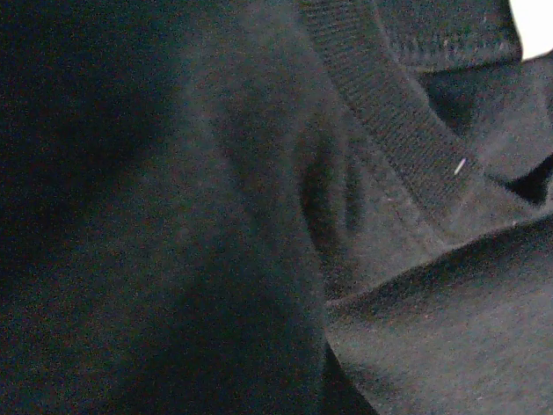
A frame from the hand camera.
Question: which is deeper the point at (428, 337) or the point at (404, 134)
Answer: point at (428, 337)

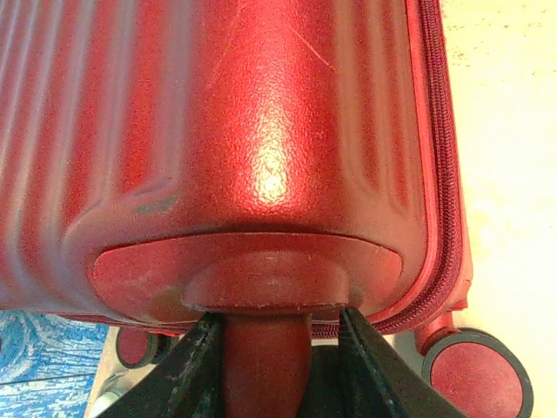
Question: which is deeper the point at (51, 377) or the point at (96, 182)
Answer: point at (51, 377)

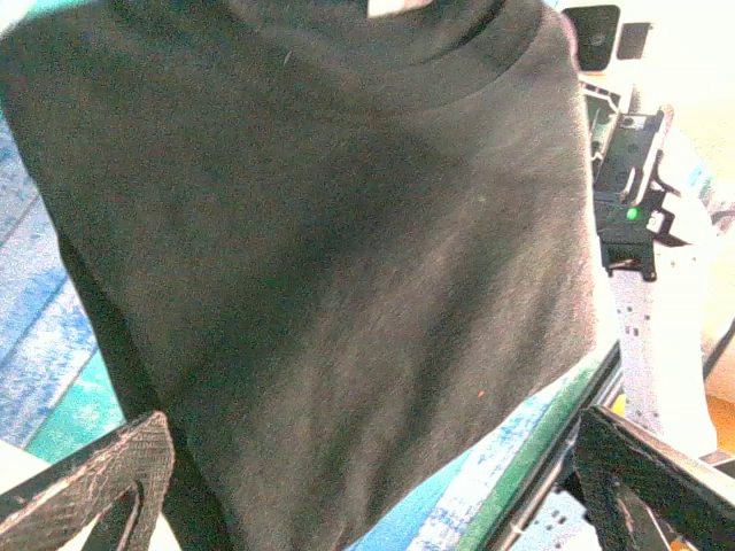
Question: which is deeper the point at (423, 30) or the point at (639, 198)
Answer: point at (639, 198)

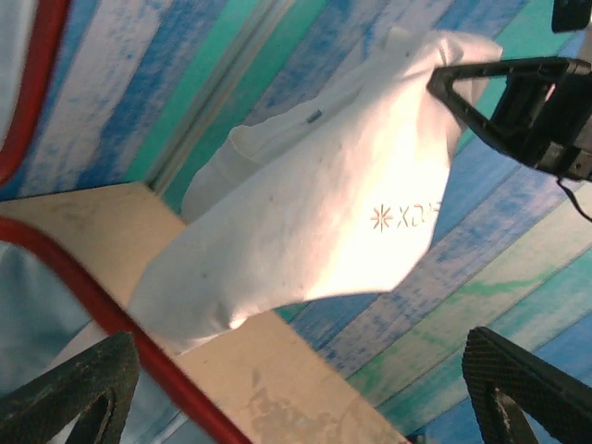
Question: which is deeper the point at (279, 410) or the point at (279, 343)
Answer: point at (279, 343)

